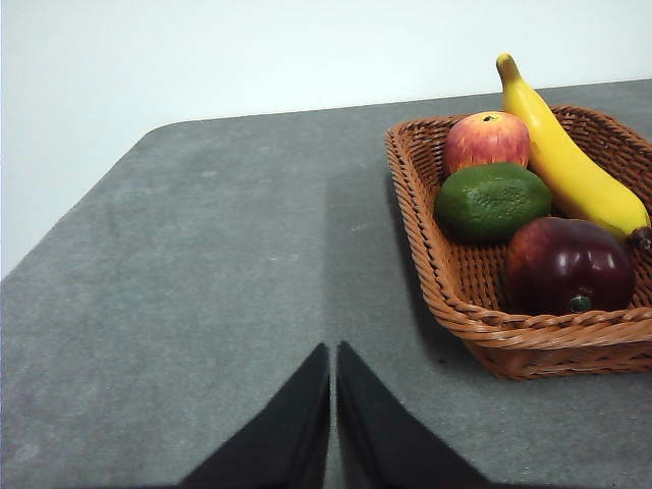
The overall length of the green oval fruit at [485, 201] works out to 8.0 centimetres.
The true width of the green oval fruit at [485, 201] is 5.5 centimetres.
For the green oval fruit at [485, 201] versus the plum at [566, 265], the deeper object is the green oval fruit.
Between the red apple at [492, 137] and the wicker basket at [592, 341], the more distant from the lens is the red apple.
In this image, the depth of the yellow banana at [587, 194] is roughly 32.4 centimetres.
